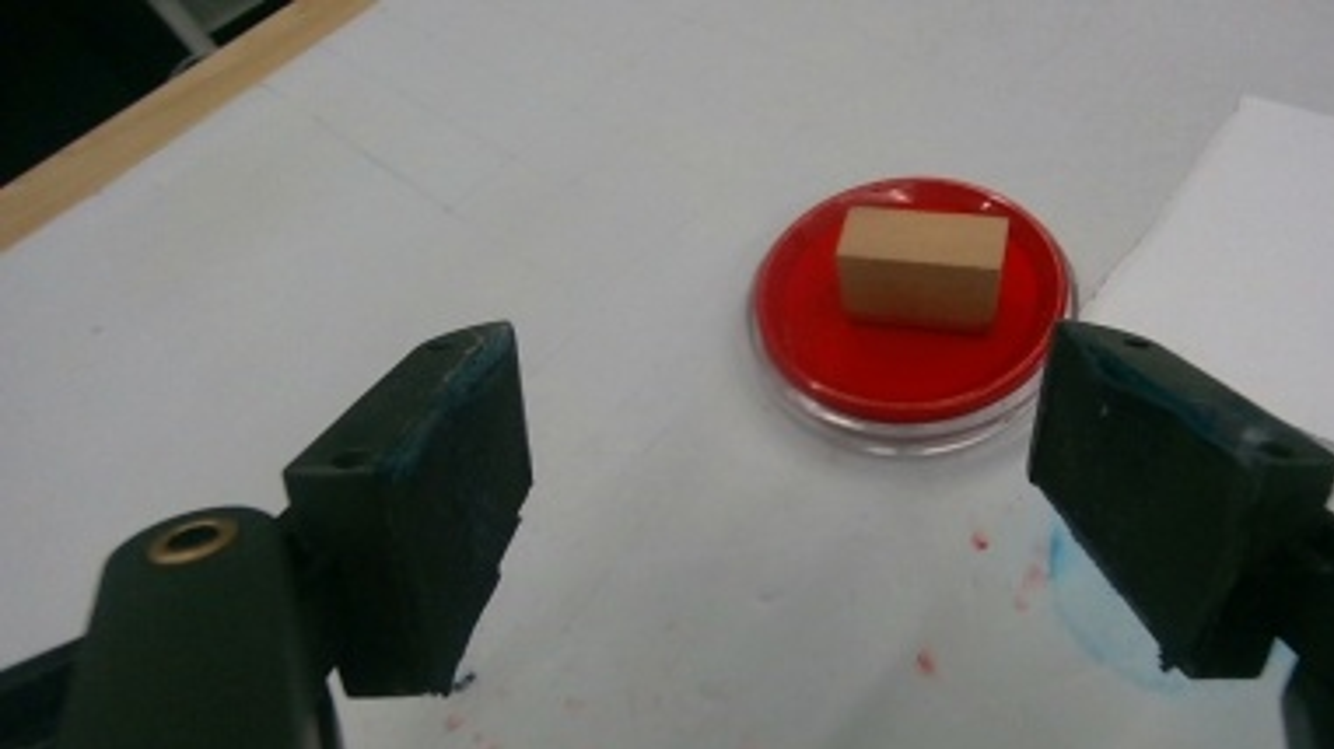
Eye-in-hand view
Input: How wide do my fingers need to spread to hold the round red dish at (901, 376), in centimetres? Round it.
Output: Somewhere near 8 centimetres.
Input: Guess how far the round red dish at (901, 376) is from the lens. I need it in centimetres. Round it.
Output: Maybe 17 centimetres.
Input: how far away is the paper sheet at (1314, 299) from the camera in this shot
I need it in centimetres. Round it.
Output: The paper sheet at (1314, 299) sits about 18 centimetres away.
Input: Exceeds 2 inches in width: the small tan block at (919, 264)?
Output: no
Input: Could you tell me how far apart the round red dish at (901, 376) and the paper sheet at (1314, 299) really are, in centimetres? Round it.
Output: Looks like 10 centimetres.
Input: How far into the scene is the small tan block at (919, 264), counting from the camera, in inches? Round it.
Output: It's 7 inches away.
